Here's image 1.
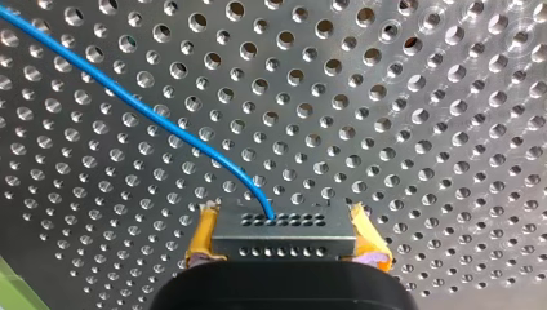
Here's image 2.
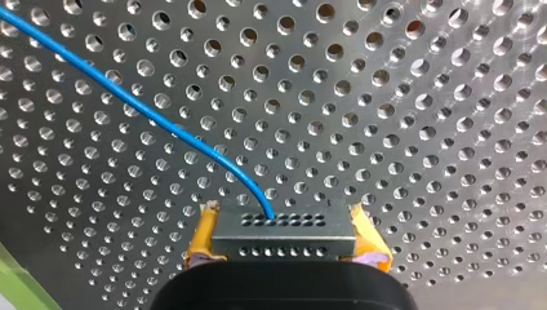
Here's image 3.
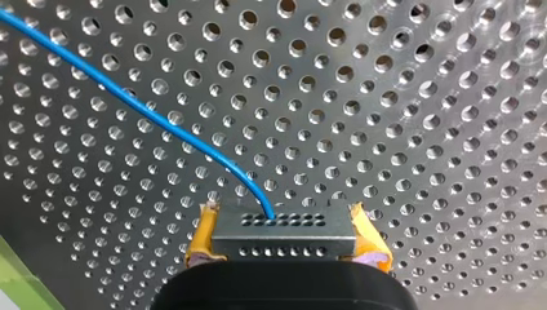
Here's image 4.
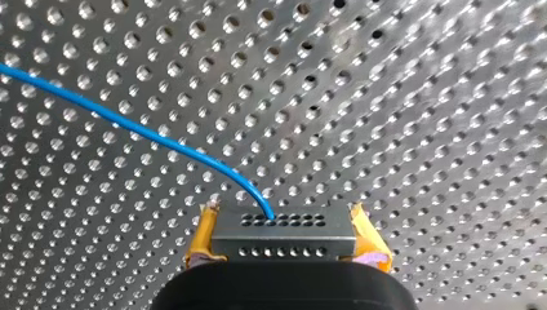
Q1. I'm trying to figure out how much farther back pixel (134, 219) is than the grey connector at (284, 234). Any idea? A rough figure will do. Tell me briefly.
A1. By about 20 centimeters.

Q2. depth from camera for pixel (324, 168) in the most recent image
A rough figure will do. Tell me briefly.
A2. 27 centimeters.

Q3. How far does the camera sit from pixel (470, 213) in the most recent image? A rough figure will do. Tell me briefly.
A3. Maybe 28 centimeters.

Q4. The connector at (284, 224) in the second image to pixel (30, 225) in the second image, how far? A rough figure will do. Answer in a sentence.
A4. The distance is about 25 centimeters.

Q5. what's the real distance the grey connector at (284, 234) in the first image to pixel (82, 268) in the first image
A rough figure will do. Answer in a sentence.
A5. I get 26 centimeters.

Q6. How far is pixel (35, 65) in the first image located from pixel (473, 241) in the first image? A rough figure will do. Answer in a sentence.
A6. The distance is about 29 centimeters.

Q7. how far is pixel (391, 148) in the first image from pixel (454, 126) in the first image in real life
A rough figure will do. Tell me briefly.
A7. Around 4 centimeters, point to point.

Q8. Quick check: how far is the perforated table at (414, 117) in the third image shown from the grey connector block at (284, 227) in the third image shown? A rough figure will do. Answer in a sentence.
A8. I get 14 centimeters.

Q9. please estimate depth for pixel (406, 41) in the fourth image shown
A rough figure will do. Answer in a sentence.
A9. The depth is 22 centimeters.

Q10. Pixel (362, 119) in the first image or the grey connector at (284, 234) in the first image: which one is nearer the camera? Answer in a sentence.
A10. I'd say the grey connector at (284, 234) in the first image.

